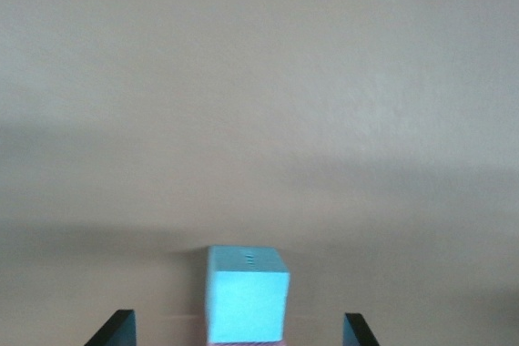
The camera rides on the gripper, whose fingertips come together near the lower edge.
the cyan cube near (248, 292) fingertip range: 97 mm
